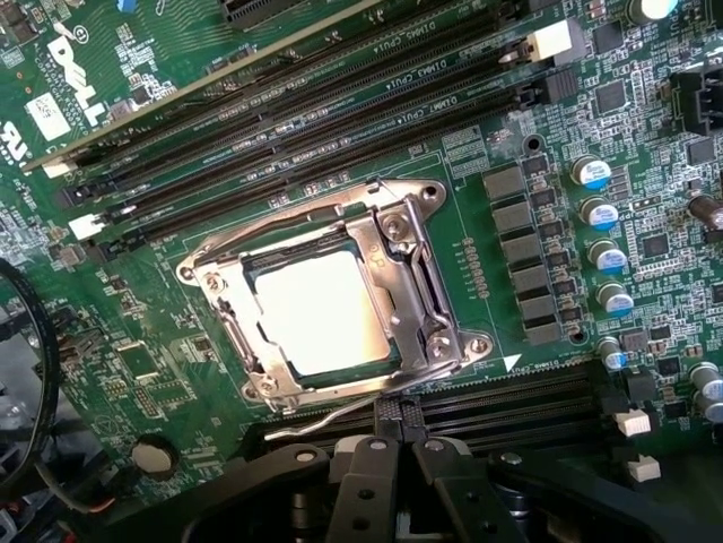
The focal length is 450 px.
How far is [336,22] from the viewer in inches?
3.88

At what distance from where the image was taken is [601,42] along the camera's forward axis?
4.45 inches

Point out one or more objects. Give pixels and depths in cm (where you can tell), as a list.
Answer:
- cpu (322, 311): 15.2 cm
- thin wire lever (328, 416)

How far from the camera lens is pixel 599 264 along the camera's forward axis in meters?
0.127

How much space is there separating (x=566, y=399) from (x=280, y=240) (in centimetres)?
11.3

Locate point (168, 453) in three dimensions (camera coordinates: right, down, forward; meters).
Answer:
(-0.089, 0.082, 0.204)

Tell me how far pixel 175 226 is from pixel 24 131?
0.206ft

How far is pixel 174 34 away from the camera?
0.132 metres

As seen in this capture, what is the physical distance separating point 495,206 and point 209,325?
0.115 m

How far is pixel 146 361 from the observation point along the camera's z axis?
18.9cm

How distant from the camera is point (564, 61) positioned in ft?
0.370

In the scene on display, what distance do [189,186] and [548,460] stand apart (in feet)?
0.434

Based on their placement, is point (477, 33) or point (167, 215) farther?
point (167, 215)

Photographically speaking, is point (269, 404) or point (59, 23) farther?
point (269, 404)

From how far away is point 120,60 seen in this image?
13.8cm

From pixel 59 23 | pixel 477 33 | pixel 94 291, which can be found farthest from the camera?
pixel 94 291

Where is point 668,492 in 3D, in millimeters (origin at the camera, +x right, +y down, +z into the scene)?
(105, 74, 151)

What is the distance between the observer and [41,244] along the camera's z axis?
17.4 centimetres
